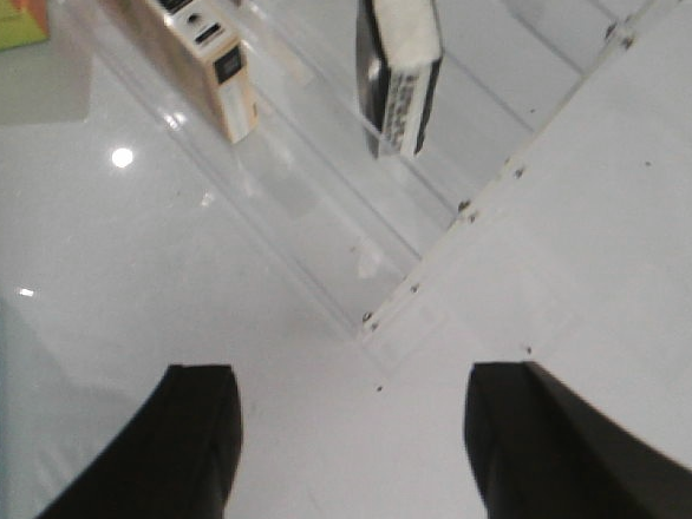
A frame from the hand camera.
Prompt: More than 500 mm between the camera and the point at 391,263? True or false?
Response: False

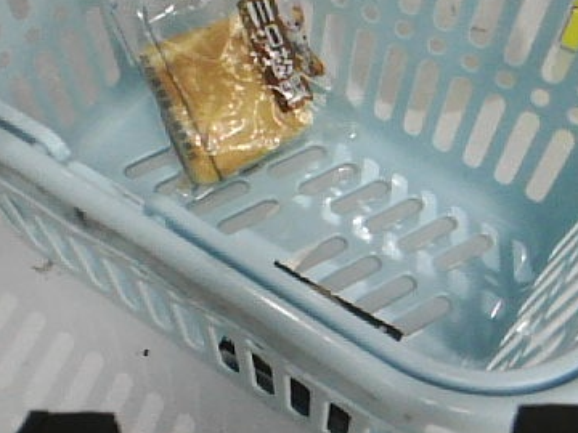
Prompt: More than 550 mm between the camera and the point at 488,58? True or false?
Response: False

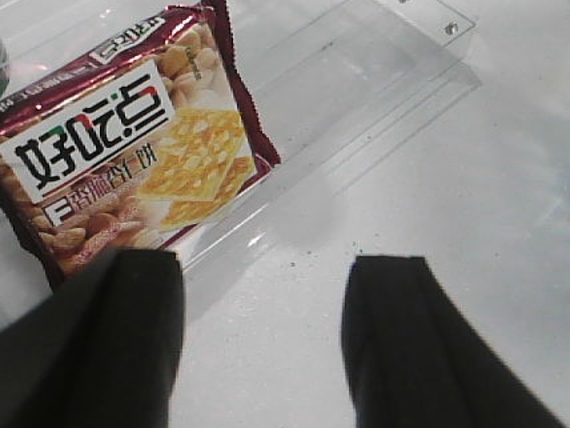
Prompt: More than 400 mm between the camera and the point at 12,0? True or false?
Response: True

